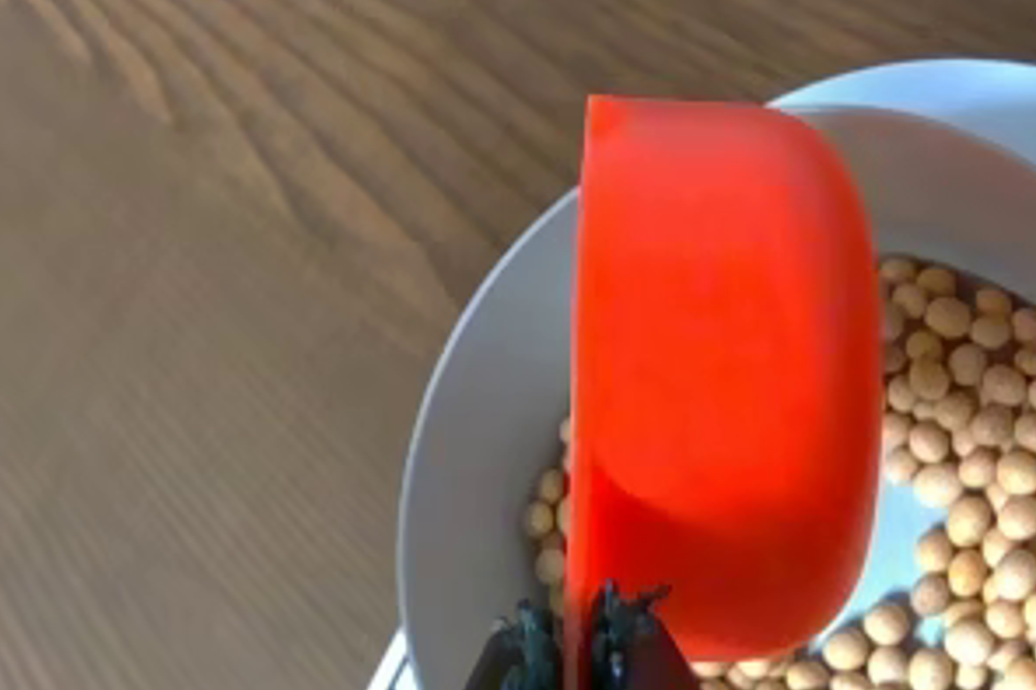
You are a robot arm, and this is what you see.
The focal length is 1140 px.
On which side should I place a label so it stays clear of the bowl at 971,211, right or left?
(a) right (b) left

b

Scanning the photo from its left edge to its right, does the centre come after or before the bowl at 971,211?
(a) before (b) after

a

